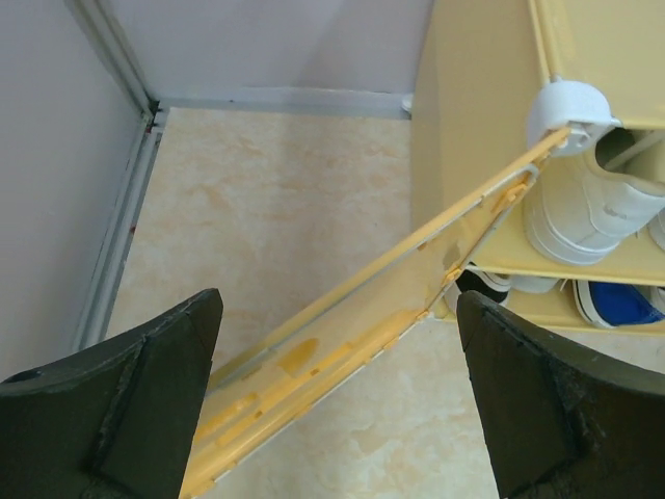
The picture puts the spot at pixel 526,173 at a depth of 187 millimeters.
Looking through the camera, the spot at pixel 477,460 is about 445 millimeters away.
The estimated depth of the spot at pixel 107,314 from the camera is 509 millimeters.
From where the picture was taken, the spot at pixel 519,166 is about 171 millimeters away.
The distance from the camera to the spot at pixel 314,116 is 639 millimeters.
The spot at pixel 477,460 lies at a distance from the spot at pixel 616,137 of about 352 millimeters.
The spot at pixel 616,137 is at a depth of 333 millimeters.
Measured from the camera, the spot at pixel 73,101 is 496 millimeters away.
